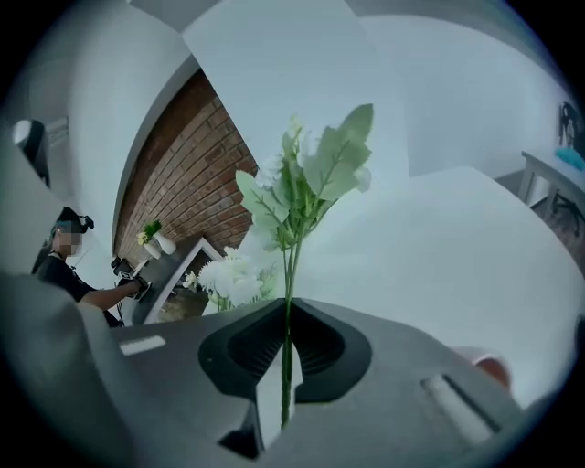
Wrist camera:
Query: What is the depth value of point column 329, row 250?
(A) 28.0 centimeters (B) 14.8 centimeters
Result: A
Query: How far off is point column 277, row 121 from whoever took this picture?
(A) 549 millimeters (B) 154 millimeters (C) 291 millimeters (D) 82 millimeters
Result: C
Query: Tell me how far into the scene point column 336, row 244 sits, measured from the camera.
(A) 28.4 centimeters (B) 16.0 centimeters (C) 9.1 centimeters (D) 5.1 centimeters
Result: A
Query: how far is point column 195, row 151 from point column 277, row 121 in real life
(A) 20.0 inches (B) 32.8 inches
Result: A
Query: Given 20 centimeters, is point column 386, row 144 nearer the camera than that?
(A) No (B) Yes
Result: A
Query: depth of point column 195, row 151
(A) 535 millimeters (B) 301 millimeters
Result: A
